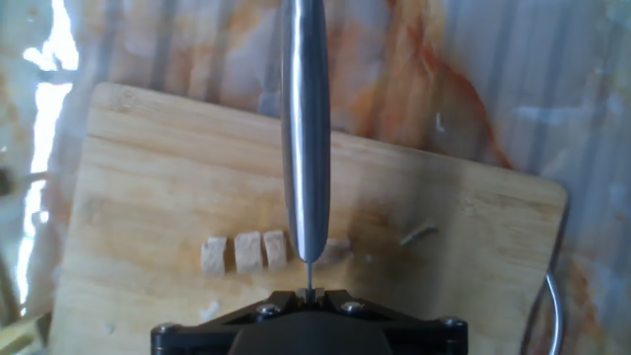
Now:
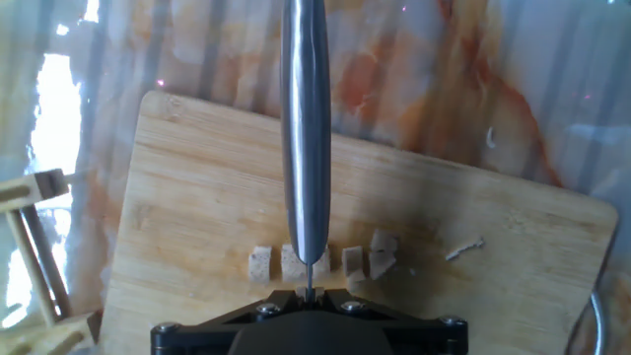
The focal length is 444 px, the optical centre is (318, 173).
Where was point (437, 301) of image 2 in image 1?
[395, 288]
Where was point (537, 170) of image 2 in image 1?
[486, 152]
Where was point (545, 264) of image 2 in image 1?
[499, 245]
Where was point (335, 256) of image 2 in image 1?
[291, 245]
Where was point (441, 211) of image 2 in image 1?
[394, 195]
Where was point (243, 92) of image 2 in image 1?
[196, 82]
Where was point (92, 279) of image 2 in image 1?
[43, 279]
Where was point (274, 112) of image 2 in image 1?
[230, 103]
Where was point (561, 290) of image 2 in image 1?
[516, 271]
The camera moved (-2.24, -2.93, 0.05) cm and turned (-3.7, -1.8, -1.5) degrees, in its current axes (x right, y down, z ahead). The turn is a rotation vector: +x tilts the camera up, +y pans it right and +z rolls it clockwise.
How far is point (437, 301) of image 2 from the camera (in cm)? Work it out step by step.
Same point in image 1: (395, 288)
Lens distortion: small
With the camera's turn undone = (395, 288) rotated by (3.7, 1.8, 1.5) degrees = (406, 261)
Shift in y = 261 - 301 = -40 px
Pixels from centre = 261 - 173 = 88 px
Depth = (focal length * move down - pixels from centre * move ahead) / shift = (444 * (-2.93) - 88 * 0.05) / (-40) = (-1300.92 - 4.4) / (-40) = -1305.32 / (-40) = 32.6 cm
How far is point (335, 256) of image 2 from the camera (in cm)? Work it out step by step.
Same point in image 1: (291, 245)
Lens distortion: small
With the camera's turn undone = (291, 245) rotated by (3.7, 1.8, 1.5) degrees = (304, 215)
Shift in y = 215 - 256 = -41 px
Pixels from centre = 215 - 173 = 42 px
Depth = (focal length * move down - pixels from centre * move ahead) / shift = (444 * (-2.93) - 42 * 0.05) / (-41) = (-1300.92 - 2.1) / (-41) = -1303.02 / (-41) = 31.8 cm
